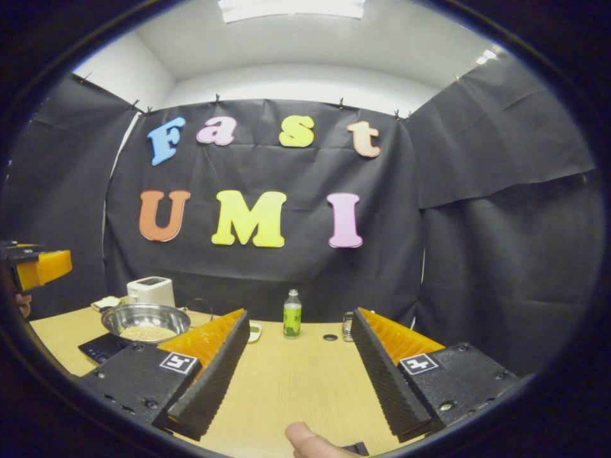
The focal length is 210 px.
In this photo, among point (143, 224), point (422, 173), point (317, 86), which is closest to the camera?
point (143, 224)

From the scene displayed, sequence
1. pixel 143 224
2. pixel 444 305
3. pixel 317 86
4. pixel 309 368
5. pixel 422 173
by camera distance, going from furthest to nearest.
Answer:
pixel 317 86 > pixel 422 173 > pixel 143 224 > pixel 444 305 > pixel 309 368

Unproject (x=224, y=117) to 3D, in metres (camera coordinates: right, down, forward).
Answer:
(-0.478, -0.760, 0.987)

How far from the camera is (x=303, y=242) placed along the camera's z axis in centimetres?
98.5

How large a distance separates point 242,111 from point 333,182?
0.76m

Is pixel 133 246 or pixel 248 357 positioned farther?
pixel 133 246

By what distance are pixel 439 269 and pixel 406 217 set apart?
371mm

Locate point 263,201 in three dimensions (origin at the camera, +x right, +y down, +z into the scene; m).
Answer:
(-0.208, -0.154, 1.001)

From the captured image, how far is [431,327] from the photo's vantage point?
0.79 meters

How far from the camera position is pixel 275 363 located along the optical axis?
0.45 metres

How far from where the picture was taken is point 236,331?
10.4 centimetres

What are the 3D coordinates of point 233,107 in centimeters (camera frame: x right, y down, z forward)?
(-44.0, -86.5, 100.2)

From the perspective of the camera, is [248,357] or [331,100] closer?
[248,357]

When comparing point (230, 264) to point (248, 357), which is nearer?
point (248, 357)

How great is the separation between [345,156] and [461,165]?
0.63m

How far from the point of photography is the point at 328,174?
3.435ft

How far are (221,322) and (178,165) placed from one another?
113.9cm

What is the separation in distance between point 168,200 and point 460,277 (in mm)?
1494

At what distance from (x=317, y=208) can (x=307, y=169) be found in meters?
0.25

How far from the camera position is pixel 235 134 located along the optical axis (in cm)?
99.6

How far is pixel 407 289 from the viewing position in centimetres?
98.5

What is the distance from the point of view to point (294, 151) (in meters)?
1.05

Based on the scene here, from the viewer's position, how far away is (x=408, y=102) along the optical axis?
49.46 inches
